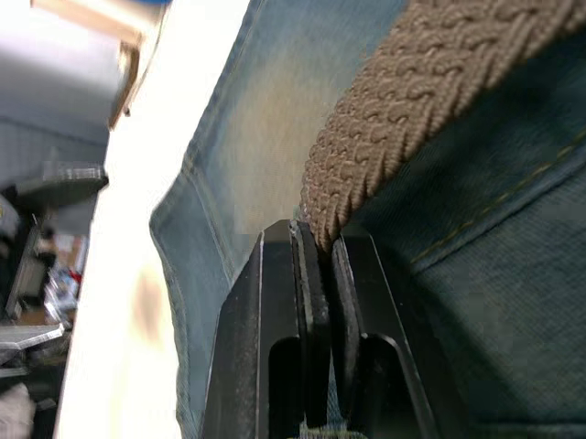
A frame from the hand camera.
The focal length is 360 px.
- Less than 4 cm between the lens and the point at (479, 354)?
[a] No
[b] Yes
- a
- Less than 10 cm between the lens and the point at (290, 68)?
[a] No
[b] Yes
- a
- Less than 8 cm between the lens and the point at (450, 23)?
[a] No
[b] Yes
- b
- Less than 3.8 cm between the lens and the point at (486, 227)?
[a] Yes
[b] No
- b
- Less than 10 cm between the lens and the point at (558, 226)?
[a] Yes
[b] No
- a
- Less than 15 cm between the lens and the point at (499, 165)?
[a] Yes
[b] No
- a
